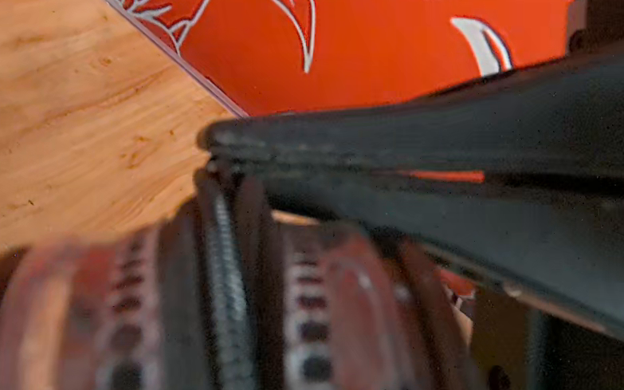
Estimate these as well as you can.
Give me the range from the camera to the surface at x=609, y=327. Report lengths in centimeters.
8.4 cm
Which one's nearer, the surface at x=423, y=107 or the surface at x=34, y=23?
the surface at x=423, y=107
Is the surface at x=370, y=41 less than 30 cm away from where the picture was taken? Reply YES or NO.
NO
